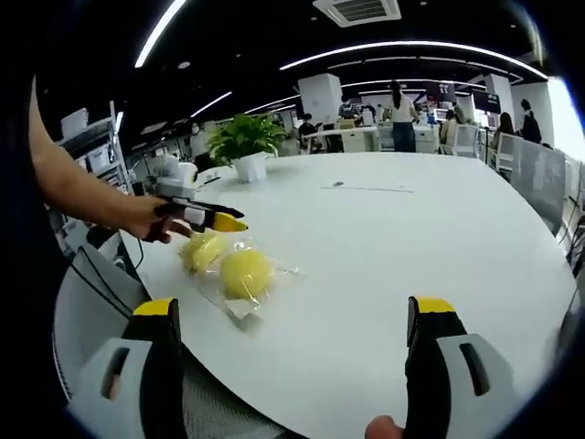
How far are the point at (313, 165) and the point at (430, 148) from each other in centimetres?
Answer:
261.1
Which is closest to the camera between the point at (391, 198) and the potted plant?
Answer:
point at (391, 198)
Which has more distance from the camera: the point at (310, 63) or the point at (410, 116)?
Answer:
point at (310, 63)
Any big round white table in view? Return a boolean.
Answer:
True
